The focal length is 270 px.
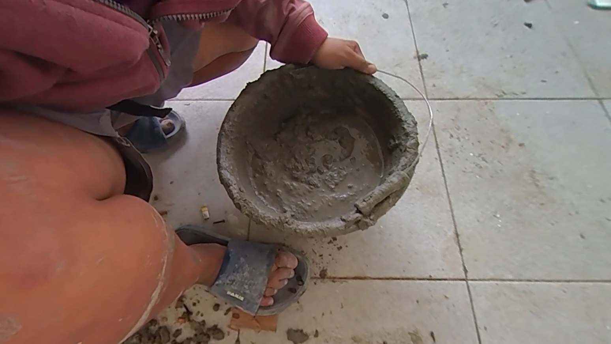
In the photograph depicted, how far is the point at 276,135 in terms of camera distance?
1.561 ft

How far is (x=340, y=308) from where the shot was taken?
465 millimetres

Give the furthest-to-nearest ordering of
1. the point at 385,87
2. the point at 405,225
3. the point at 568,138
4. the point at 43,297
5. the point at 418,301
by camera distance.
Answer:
the point at 568,138, the point at 405,225, the point at 418,301, the point at 385,87, the point at 43,297

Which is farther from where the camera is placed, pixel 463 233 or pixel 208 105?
pixel 208 105

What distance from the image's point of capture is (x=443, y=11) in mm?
741

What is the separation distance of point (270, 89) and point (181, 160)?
0.960 feet

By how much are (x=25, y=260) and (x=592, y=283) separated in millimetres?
726

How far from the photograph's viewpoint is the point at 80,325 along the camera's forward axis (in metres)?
0.14

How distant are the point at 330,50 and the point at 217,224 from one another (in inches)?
15.04

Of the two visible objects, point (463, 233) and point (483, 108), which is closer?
point (463, 233)

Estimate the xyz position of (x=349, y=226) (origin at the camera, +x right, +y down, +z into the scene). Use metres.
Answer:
(0.055, 0.069, 0.334)

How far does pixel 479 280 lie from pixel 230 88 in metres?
0.66

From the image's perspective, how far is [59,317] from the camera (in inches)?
4.78

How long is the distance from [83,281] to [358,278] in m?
0.43

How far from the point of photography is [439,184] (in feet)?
1.82

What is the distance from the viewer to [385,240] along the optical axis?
51.3 cm

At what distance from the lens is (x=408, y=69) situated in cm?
67.1

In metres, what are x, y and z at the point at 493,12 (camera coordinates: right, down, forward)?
(0.512, -0.435, 0.725)

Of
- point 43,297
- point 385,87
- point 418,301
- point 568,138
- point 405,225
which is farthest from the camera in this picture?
point 568,138

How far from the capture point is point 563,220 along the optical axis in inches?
20.07

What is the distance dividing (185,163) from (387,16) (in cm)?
66.7

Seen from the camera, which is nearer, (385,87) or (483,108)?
(385,87)

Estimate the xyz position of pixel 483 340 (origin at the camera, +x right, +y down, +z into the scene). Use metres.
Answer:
(0.293, 0.277, 0.438)
